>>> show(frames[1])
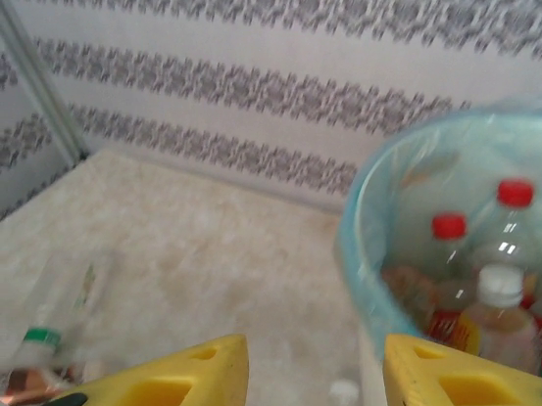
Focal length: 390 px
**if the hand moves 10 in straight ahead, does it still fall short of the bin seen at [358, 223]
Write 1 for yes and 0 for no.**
0

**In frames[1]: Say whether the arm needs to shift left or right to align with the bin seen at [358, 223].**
right

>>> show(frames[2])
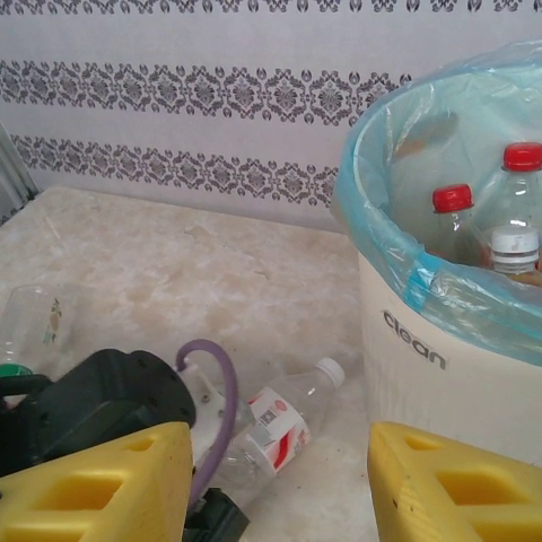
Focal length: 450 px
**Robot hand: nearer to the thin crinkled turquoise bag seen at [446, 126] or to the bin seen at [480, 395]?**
the bin

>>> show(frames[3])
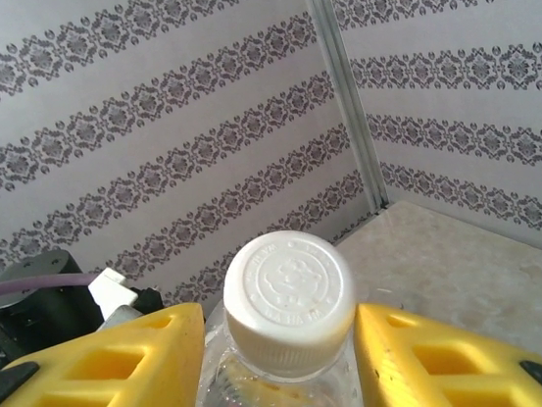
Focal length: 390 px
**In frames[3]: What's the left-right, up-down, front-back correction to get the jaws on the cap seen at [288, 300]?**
right 0.1 in, up 0.3 in, back 0.0 in

